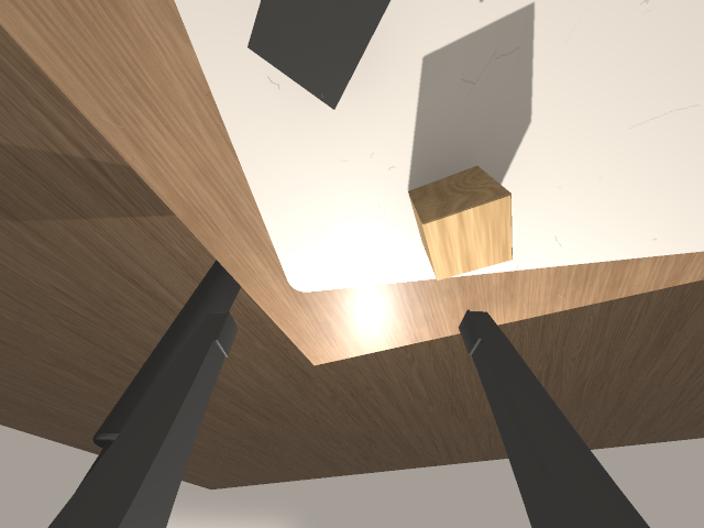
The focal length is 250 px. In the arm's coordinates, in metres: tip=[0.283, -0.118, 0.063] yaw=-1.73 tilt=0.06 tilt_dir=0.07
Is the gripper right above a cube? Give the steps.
Cube: at (463, 222)
Where the gripper would land: (350, 234)
Gap right in the picture ≈ 0.055 m
Gap up in the picture ≈ 0.032 m
Picture right, in the arm's axes = (cos(yaw), sin(yaw)) = (cos(-1.73), sin(-1.73)) = (-0.159, -0.987)
Picture up, in the arm's axes = (-sin(yaw), cos(yaw)) = (0.987, -0.159)
Move = gap right × picture right + gap up × picture up = 0.055 × (-0.159, -0.987) + 0.032 × (0.987, -0.159) = (0.023, -0.059) m
New position = tip + move = (0.283, -0.118) + (0.023, -0.059) = (0.306, -0.177) m
Length of the move = √(0.023² + (-0.059)²) = 0.063 m
Lined up (within 0.02 m)? 0.063 ≥ 0.02, so no
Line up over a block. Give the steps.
Block: at (316, 41)
Where the gripper would land: (350, 234)
Gap right in the picture ≈ -0.009 m
Gap up in the picture ≈ 0.097 m
Picture right, in the arm's axes = (cos(yaw), sin(yaw)) = (cos(-1.73), sin(-1.73)) = (-0.159, -0.987)
Picture up, in the arm's axes = (-sin(yaw), cos(yaw)) = (0.987, -0.159)
Move = gap right × picture right + gap up × picture up = -0.009 × (-0.159, -0.987) + 0.097 × (0.987, -0.159) = (0.097, -0.007) m
New position = tip + move = (0.283, -0.118) + (0.097, -0.007) = (0.380, -0.125) m
Length of the move = √(0.097² + (-0.007)²) = 0.097 m
Lined up already (within 0.02 m)? 0.097 ≥ 0.02, so no
